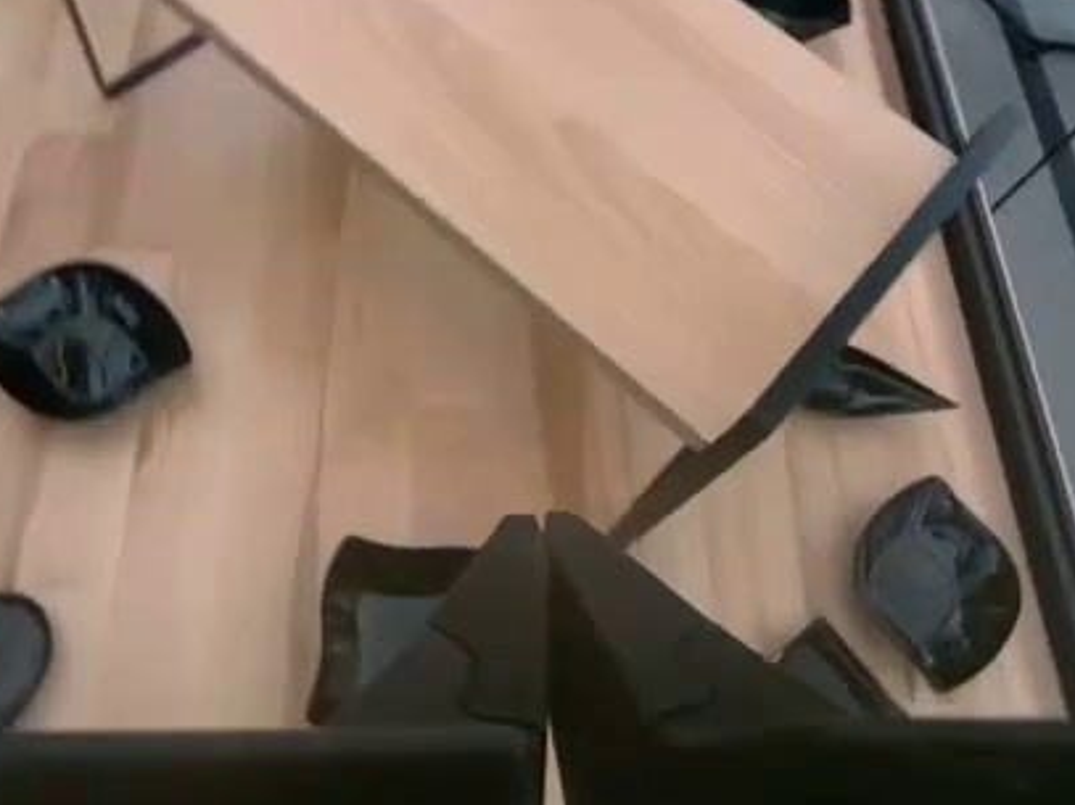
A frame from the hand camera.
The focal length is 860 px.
**Question:** Is the leaf-shaped dish at [77, 339] narrower than a width of 2 in?
**Answer:** no

**Question:** Which way does the square wavy dish at [392, 616] have to go in the picture to reach the leaf-shaped dish at [77, 339]? Up or down?
**Answer:** up

**Question:** Determine if the square wavy dish at [392, 616] sits right or left of the leaf-shaped dish at [77, 339] in the picture.
**Answer:** right

